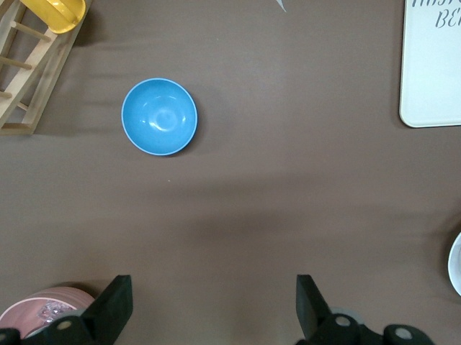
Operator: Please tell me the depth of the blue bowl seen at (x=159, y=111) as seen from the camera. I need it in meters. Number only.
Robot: 0.526
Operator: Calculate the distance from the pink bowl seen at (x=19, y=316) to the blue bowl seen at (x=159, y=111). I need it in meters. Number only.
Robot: 0.511
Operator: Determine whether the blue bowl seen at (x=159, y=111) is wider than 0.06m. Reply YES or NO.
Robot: YES
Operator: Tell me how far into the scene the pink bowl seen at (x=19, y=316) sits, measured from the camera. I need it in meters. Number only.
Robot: 0.569
